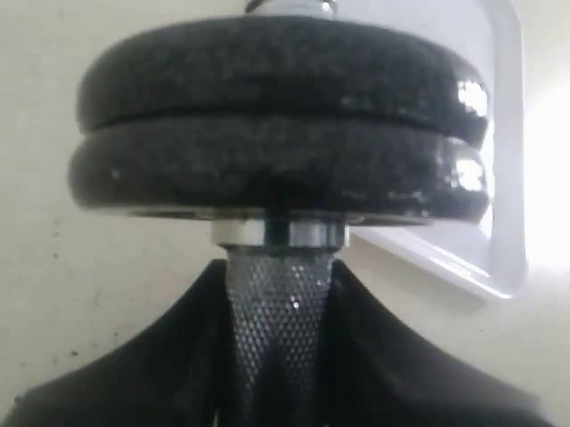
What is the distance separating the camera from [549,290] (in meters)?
0.325

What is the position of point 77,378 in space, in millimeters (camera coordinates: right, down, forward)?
(-30, 27, 65)

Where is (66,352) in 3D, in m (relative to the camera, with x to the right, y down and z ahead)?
(-0.074, 0.054, 0.151)

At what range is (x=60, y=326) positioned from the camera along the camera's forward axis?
152mm

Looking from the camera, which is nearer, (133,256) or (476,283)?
(133,256)

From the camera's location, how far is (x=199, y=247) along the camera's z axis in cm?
18.7

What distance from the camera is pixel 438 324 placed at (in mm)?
254

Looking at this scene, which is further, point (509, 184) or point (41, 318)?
point (509, 184)

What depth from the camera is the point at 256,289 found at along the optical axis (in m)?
0.090

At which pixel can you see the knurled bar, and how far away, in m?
[277,311], 0.090 m

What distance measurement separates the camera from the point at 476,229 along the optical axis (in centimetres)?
29.6

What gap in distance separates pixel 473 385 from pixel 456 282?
0.726ft

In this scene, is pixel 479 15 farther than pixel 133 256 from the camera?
Yes

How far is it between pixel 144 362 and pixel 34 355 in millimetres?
99

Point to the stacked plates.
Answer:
(280, 115)

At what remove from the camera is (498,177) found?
32.6 cm

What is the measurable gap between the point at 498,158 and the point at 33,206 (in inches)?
12.11

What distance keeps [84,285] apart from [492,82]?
340 millimetres

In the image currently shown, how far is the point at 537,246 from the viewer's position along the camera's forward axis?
33.3 centimetres
